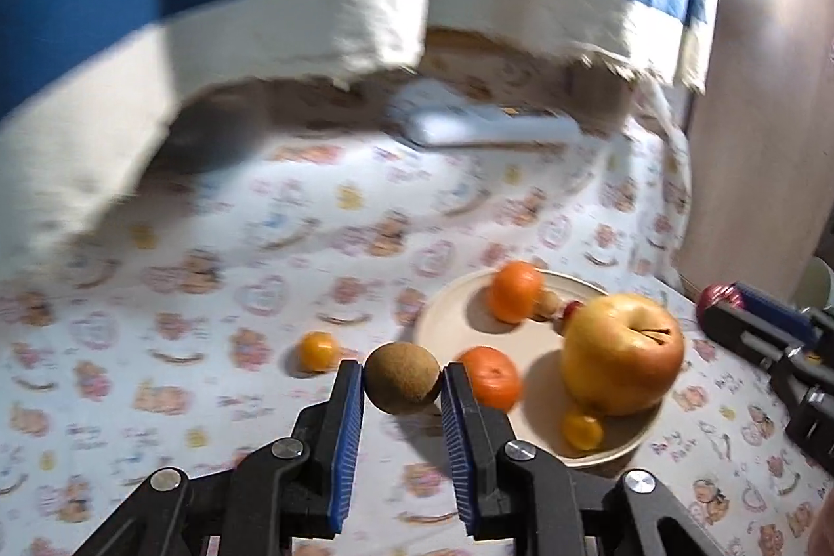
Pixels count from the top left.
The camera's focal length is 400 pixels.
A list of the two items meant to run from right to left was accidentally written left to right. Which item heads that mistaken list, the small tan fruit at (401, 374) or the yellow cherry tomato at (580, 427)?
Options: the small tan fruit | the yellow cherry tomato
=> the small tan fruit
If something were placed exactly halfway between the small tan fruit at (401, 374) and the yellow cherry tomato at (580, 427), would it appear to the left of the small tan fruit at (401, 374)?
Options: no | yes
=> no
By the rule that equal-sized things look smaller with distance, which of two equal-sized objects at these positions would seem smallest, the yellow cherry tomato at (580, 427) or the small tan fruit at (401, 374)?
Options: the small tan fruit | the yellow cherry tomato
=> the yellow cherry tomato
